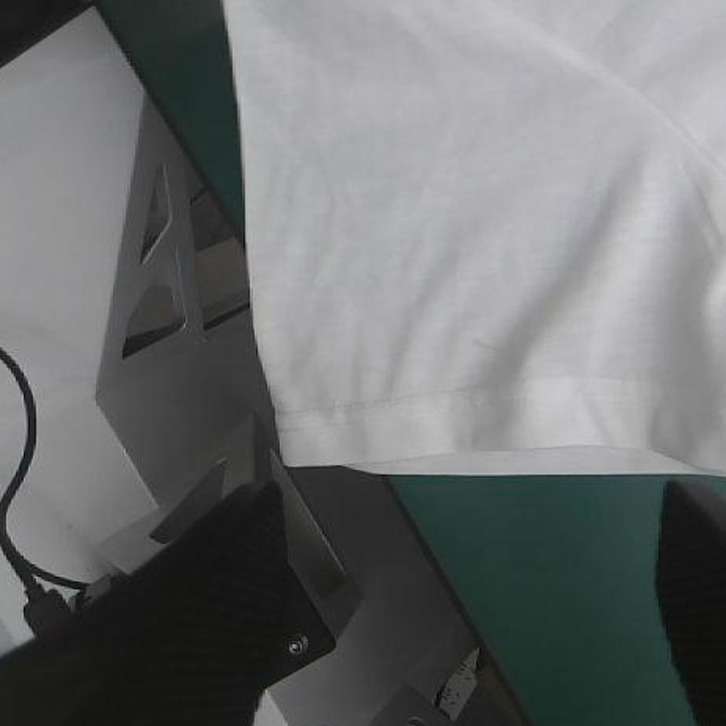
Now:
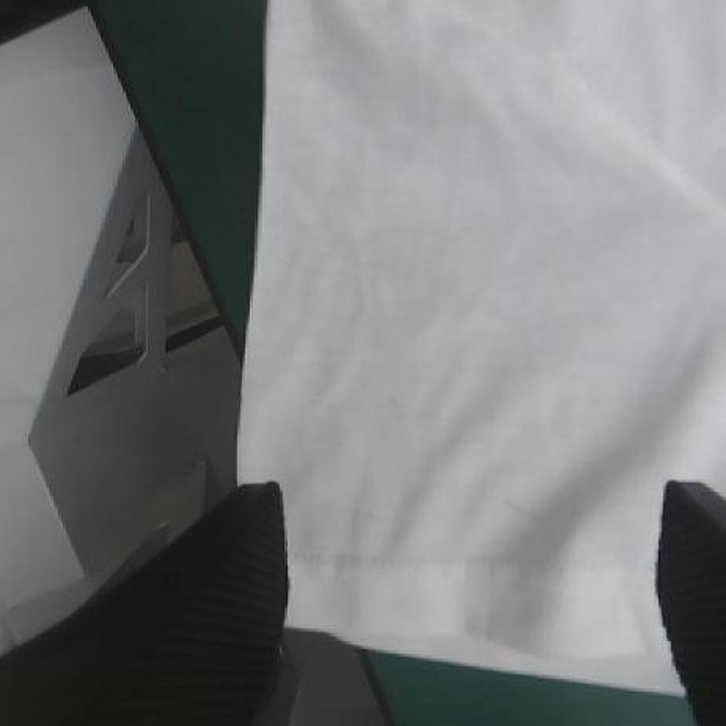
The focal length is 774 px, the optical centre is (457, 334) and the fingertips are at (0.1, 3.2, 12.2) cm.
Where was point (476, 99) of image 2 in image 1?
[399, 19]
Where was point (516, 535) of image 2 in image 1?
[485, 366]
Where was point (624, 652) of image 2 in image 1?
[586, 442]
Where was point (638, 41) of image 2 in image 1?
out of view
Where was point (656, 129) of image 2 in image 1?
[547, 20]
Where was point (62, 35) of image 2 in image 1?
[72, 34]
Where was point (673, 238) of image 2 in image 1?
[576, 105]
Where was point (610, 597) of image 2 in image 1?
[567, 400]
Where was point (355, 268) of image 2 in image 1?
[324, 173]
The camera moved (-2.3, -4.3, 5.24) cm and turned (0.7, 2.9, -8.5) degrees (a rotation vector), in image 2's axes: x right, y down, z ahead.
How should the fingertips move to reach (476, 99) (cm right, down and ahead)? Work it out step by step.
Match in image 1: (399, 19)
Lens distortion: small
With the camera's turn undone = (399, 19) rotated by (-0.7, -2.9, 8.5) degrees = (407, 21)
Parallax in y = 21 - 99 = -78 px
Pixels from centre = 21 - 334 = -313 px
Depth = (focal length * move down - pixels from centre * move ahead) / parallax = (774 * (-4.3) - (-313) * 5.24) / (-78) = (-3328.2 - (-1640.12)) / (-78) = -1688.08 / (-78) = 21.6 cm
Right of the camera = (x - centre x) * depth / focal length = (476 - 457) * 21.6 / 774 = 0.5 cm
Down from the camera = (y - centre y) * depth / focal length = (99 - 334) * 21.6 / 774 = -6.6 cm
From the fingertips = (right, down, depth) - fingertips = (0.5, -6.6, 21.6) - (0.1, 3.2, 12.2) = (0.4, -9.8, 9.4) cm
Between the fingers? no
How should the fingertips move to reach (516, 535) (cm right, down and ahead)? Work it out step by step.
Match in image 1: (485, 366)
Lens distortion: small
With the camera's turn undone = (485, 366) rotated by (-0.7, -2.9, 8.5) degrees = (440, 376)
Parallax in y = 376 - 535 = -159 px
Pixels from centre = 376 - 334 = 42 px
Depth = (focal length * move down - pixels from centre * move ahead) / parallax = (774 * (-4.3) - 42 * 5.24) / (-159) = (-3328.2 - 220.08) / (-159) = -3548.28 / (-159) = 22.3 cm
Right of the camera = (x - centre x) * depth / focal length = (516 - 457) * 22.3 / 774 = 1.7 cm
Down from the camera = (y - centre y) * depth / focal length = (535 - 334) * 22.3 / 774 = 5.8 cm
From the fingertips = (right, down, depth) - fingertips = (1.7, 5.8, 22.3) - (0.1, 3.2, 12.2) = (1.6, 2.6, 10.1) cm
Between the fingers? no
